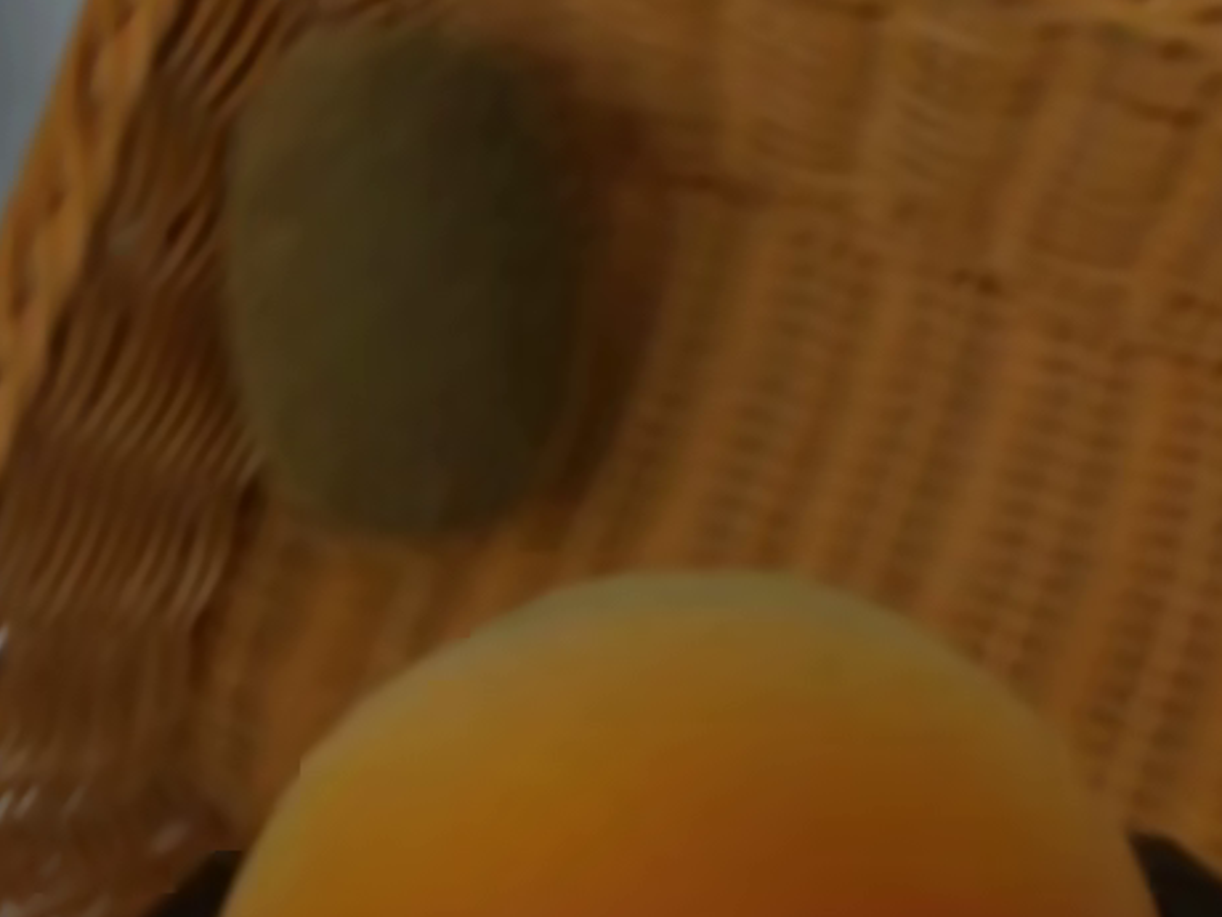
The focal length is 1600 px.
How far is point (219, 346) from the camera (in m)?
0.253
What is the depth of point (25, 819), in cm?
23.7
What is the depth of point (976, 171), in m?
0.257
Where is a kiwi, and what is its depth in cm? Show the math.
Pixel: (402, 219)
Opposite edges: (402, 33), (402, 532)
Size in pixels = 532 - 33 = 499 px
True size ≈ 7.3 cm
Distance = focal length * true size / size in pixels = 1600 * 7.3 / 499 = 23.4 cm
